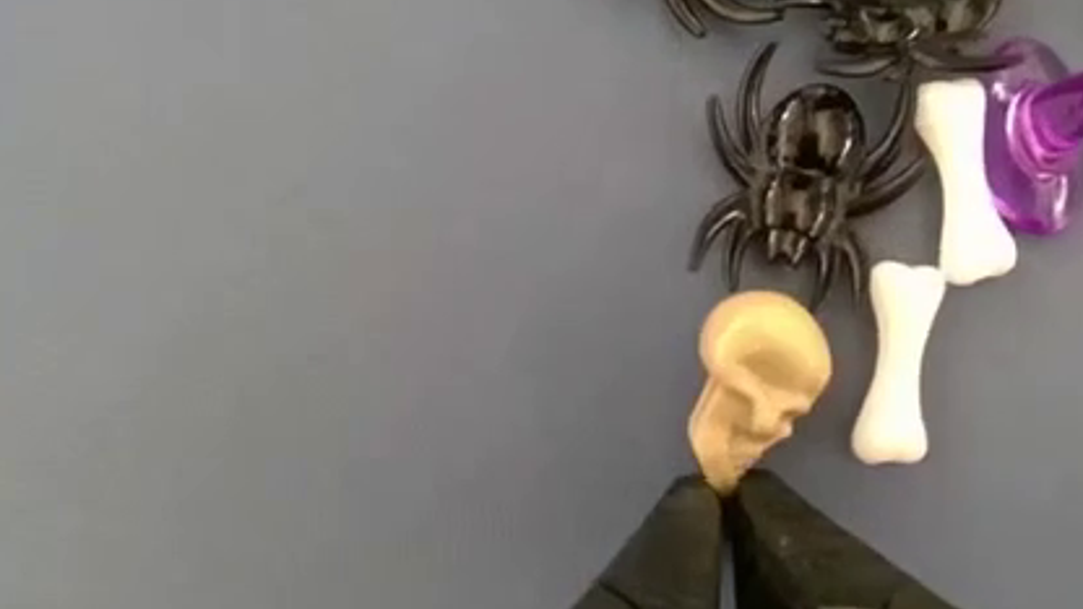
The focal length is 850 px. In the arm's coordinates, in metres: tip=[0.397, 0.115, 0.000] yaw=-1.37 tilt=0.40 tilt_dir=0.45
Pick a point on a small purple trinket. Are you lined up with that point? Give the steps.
Small purple trinket: at (1053, 102)
Spot straight below the gripper: (720, 533)
Error right in the picture ≈ 0.040 m
Error up in the picture ≈ 0.054 m
Picture right, in the arm's axes = (cos(yaw), sin(yaw)) = (cos(-1.37), sin(-1.37)) = (0.199, -0.980)
Picture up, in the arm's axes = (-sin(yaw), cos(yaw)) = (0.980, 0.199)
Move = error right × picture right + error up × picture up = 0.040 × (0.199, -0.980) + 0.054 × (0.980, 0.199) = (0.061, -0.028) m
Goal = tip + move = (0.397, 0.115) + (0.061, -0.028) = (0.458, 0.087) m
Length of the move = √(0.061² + (-0.028)²) = 0.067 m
Lined up (within 0.02 m)? 0.067 ≥ 0.02, so no
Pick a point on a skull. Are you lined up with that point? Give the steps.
Skull: at (764, 350)
Spot straight below the gripper: (720, 533)
Error right in the picture ≈ 0.005 m
Error up in the picture ≈ 0.024 m
Picture right, in the arm's axes = (cos(yaw), sin(yaw)) = (cos(-1.37), sin(-1.37)) = (0.199, -0.980)
Picture up, in the arm's axes = (-sin(yaw), cos(yaw)) = (0.980, 0.199)
Move = error right × picture right + error up × picture up = 0.005 × (0.199, -0.980) + 0.024 × (0.980, 0.199) = (0.025, 0.000) m
Goal = tip + move = (0.397, 0.115) + (0.025, 0.000) = (0.422, 0.115) m
Length of the move = √(0.025² + 0.000²) = 0.025 m
Lined up (within 0.02 m)? 0.025 ≥ 0.02, so no
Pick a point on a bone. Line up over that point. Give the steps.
Bone: at (909, 284)
Spot straight below the gripper: (720, 533)
Error right in the picture ≈ 0.023 m
Error up in the picture ≈ 0.032 m
Picture right, in the arm's axes = (cos(yaw), sin(yaw)) = (cos(-1.37), sin(-1.37)) = (0.199, -0.980)
Picture up, in the arm's axes = (-sin(yaw), cos(yaw)) = (0.980, 0.199)
Move = error right × picture right + error up × picture up = 0.023 × (0.199, -0.980) + 0.032 × (0.980, 0.199) = (0.036, -0.016) m
Goal = tip + move = (0.397, 0.115) + (0.036, -0.016) = (0.433, 0.099) m
Length of the move = √(0.036² + (-0.016)²) = 0.039 m
Lined up to begin with (within 0.02 m)? 0.039 ≥ 0.02, so no
